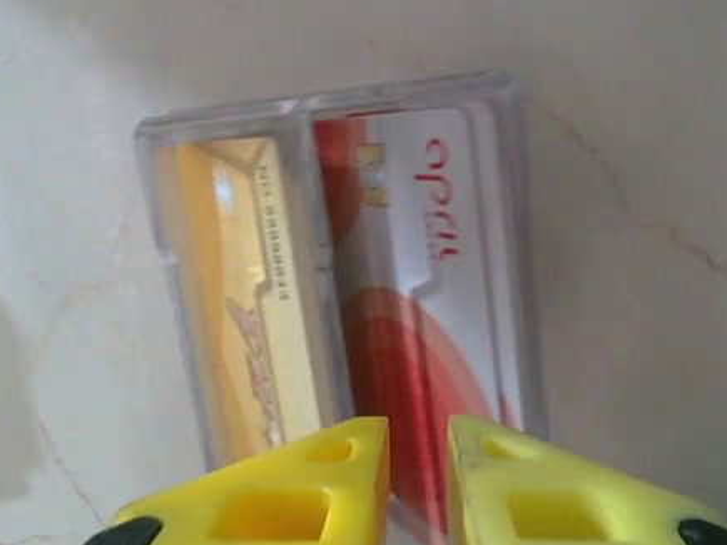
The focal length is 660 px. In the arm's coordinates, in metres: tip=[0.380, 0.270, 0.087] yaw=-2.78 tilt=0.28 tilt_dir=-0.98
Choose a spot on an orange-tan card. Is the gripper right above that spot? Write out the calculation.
Orange-tan card: pixel (238, 315)
Going straight down, the gripper lands at: (426, 381)
Offset right in the picture ≈ -0.041 m
Offset up in the picture ≈ 0.004 m
Picture right, in the arm's axes = (cos(yaw), sin(yaw)) = (cos(-2.78), sin(-2.78)) = (-0.935, -0.354)
Picture up, in the arm's axes = (-sin(yaw), cos(yaw)) = (0.354, -0.935)
Move = offset right × picture right + offset up × picture up = -0.041 × (-0.935, -0.354) + 0.004 × (0.354, -0.935) = (0.040, 0.011) m
Target = tip + move = (0.380, 0.270) + (0.040, 0.011) = (0.420, 0.281) m
Length of the move = √(0.040² + 0.011²) = 0.041 m
Lined up (within 0.02 m)? 0.041 ≥ 0.02, so no
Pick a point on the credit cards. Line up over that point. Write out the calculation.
Credit cards: pixel (413, 248)
Going straight down, the gripper lands at: (426, 381)
Offset right in the picture ≈ -0.003 m
Offset up in the picture ≈ 0.024 m
Picture right, in the arm's axes = (cos(yaw), sin(yaw)) = (cos(-2.78), sin(-2.78)) = (-0.935, -0.354)
Picture up, in the arm's axes = (-sin(yaw), cos(yaw)) = (0.354, -0.935)
Move = offset right × picture right + offset up × picture up = -0.003 × (-0.935, -0.354) + 0.024 × (0.354, -0.935) = (0.011, -0.021) m
Target = tip + move = (0.380, 0.270) + (0.011, -0.021) = (0.391, 0.249) m
Length of the move = √(0.011² + (-0.021)²) = 0.024 m
Lined up already (within 0.02 m)? 0.024 ≥ 0.02, so no
